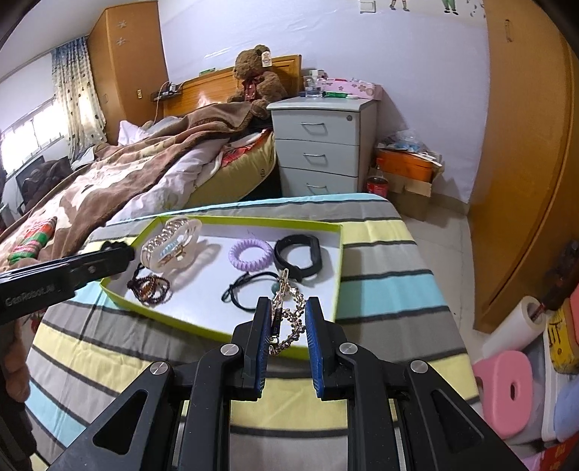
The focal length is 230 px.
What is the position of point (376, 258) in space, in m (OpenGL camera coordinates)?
(0.102, -0.026, -0.260)

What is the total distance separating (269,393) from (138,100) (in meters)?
2.36

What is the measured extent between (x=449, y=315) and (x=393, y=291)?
2.71 inches

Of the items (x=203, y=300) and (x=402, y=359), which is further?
(x=203, y=300)

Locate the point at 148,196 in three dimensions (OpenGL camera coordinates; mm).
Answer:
(-416, 119, -592)

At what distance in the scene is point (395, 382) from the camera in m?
0.06

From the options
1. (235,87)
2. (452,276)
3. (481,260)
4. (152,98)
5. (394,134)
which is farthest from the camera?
(152,98)

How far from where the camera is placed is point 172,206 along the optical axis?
0.65 m

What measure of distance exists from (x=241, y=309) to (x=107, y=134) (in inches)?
109.93

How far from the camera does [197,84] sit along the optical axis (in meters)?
1.47

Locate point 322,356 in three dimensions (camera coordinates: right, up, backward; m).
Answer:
(0.012, -0.041, -0.072)

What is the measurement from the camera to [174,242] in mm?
273

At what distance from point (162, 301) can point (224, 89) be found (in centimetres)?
166.9

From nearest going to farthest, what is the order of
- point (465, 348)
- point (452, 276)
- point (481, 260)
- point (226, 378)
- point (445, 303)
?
point (226, 378), point (465, 348), point (445, 303), point (481, 260), point (452, 276)

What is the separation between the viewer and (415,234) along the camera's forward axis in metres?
1.03

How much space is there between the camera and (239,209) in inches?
14.54

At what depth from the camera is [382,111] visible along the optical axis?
3.489ft

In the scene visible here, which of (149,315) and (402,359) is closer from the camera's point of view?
(402,359)

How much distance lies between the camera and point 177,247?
0.28 metres

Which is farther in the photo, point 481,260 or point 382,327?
point 481,260

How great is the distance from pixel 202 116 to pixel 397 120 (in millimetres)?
1023

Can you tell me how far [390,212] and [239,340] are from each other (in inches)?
12.22

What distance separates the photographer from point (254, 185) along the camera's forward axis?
998 mm
